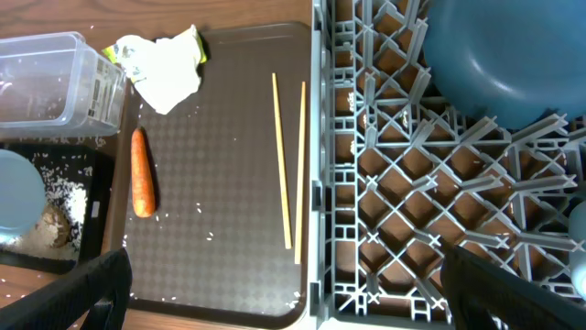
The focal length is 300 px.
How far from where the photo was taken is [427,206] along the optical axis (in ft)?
1.131

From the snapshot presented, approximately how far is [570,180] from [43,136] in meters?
0.688

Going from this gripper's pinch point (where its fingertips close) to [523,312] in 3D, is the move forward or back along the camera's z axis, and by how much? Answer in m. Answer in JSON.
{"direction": "back", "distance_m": 0.033}

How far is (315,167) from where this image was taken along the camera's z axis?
28.7 centimetres

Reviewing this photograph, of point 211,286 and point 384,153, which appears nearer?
point 384,153

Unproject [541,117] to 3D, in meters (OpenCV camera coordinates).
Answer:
(0.235, -0.043, 0.275)

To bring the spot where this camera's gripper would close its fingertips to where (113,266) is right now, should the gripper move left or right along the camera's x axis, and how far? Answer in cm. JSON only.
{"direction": "left", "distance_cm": 4.9}

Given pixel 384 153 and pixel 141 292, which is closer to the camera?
pixel 384 153

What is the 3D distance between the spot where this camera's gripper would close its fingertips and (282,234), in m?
0.294

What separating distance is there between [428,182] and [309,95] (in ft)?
0.650

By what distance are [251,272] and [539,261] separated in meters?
0.322

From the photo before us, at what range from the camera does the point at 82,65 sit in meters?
0.400

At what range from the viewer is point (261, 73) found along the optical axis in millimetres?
426

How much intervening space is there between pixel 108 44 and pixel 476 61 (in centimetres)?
55.7

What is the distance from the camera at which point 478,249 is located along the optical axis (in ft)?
1.058

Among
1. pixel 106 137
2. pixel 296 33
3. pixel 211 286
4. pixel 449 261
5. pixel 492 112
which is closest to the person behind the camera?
pixel 449 261

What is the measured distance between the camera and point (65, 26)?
1.793ft

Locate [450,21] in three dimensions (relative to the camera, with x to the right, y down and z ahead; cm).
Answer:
(15.5, -13.7, 28.6)

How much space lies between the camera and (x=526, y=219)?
0.315 meters

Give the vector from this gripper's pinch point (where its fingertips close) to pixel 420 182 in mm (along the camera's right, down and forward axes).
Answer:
(138, -14, 217)

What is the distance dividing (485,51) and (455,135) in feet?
0.319

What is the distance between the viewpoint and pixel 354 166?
361 mm

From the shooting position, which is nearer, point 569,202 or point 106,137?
point 569,202

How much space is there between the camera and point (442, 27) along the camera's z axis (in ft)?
0.952

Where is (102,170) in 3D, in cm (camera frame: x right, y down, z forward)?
(-28.2, 1.1, 44.2)

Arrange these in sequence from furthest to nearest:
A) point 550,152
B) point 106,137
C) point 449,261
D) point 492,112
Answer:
point 106,137
point 550,152
point 492,112
point 449,261

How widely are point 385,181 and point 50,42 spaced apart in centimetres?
50.5
